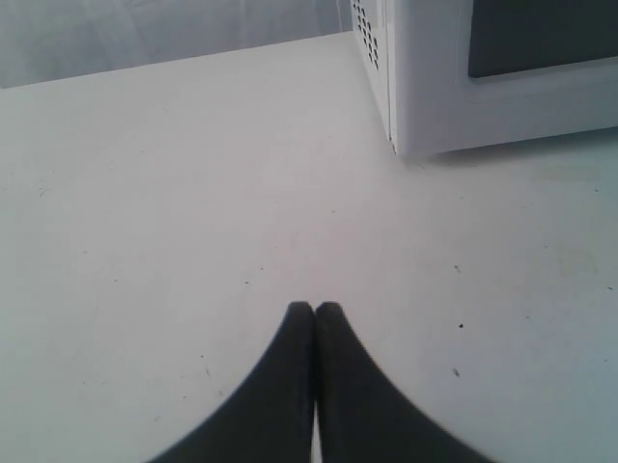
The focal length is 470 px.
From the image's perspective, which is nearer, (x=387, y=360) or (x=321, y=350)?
(x=321, y=350)

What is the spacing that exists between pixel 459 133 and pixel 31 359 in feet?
1.223

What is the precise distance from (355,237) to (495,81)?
17.5cm

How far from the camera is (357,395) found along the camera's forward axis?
76 millimetres

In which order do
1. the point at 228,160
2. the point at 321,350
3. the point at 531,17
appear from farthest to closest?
the point at 228,160, the point at 531,17, the point at 321,350

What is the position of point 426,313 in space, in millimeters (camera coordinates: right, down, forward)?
(78, 68, 314)

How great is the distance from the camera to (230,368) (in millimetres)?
297

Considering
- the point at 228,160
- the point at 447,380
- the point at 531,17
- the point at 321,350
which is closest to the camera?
the point at 321,350

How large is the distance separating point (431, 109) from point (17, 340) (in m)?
0.363

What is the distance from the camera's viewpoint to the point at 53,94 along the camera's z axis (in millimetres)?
708

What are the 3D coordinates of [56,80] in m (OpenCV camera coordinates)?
(-0.422, -0.218, 0.808)

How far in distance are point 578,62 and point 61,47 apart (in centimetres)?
79.5

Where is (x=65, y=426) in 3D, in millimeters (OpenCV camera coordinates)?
(-141, 126, 280)

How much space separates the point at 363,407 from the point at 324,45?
0.691m

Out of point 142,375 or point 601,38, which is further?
point 601,38

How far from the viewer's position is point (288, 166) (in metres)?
0.479

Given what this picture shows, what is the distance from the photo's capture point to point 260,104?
592 millimetres

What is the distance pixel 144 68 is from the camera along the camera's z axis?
734mm

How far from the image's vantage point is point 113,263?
397mm

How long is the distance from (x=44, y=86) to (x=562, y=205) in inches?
28.56

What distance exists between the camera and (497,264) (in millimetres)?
340

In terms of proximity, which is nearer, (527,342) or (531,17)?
(527,342)

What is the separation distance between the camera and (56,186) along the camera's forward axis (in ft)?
1.676
